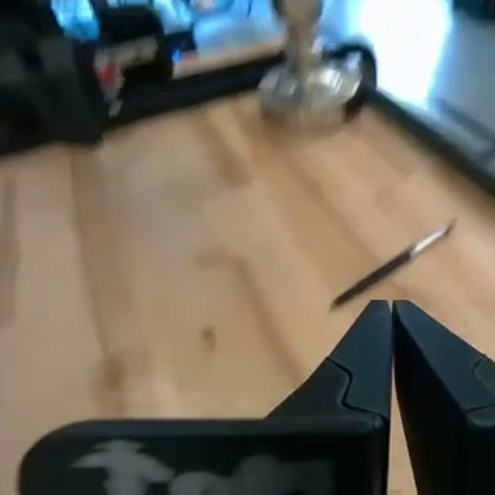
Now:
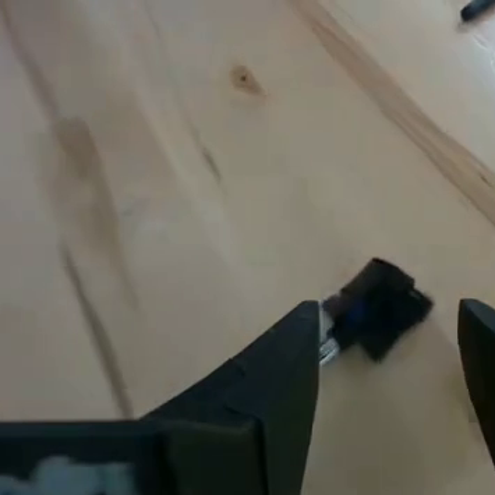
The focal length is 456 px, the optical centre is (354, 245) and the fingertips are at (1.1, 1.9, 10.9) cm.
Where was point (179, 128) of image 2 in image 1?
[169, 360]
